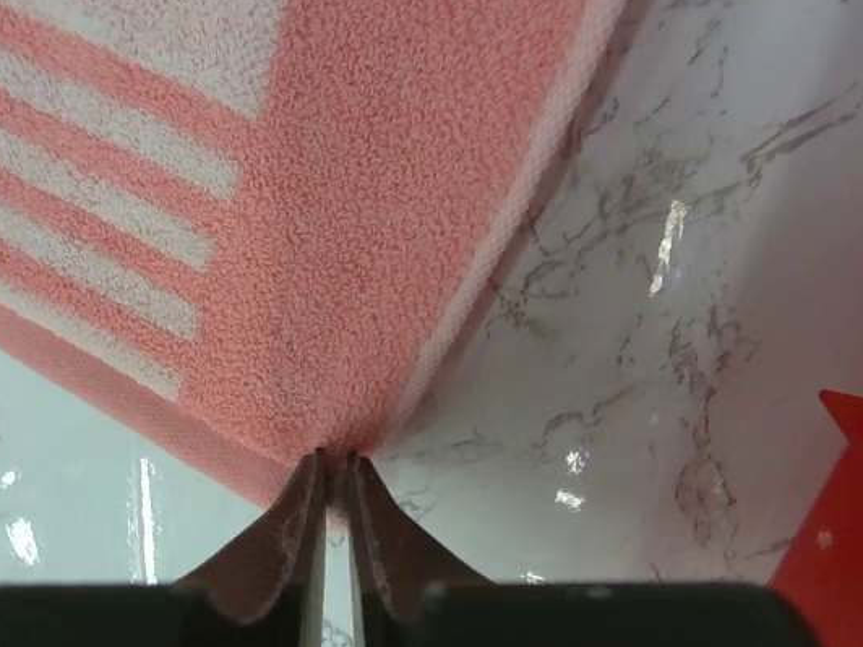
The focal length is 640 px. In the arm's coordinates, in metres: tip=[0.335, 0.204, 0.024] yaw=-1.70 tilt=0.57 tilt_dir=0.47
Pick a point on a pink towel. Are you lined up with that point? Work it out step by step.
Pink towel: pixel (315, 203)
Spot straight below the gripper: (335, 471)
Offset right in the picture ≈ -0.006 m
Offset up in the picture ≈ 0.060 m
Picture right, in the arm's axes = (cos(yaw), sin(yaw)) = (cos(-1.70), sin(-1.70)) = (-0.129, -0.992)
Picture up, in the arm's axes = (-sin(yaw), cos(yaw)) = (0.992, -0.129)
Move = offset right × picture right + offset up × picture up = -0.006 × (-0.129, -0.992) + 0.060 × (0.992, -0.129) = (0.060, -0.002) m
Goal = tip + move = (0.335, 0.204) + (0.060, -0.002) = (0.395, 0.202) m
Distance to move = √(0.060² + (-0.002)²) = 0.060 m
Lined up (within 0.02 m)? 0.060 ≥ 0.02, so no
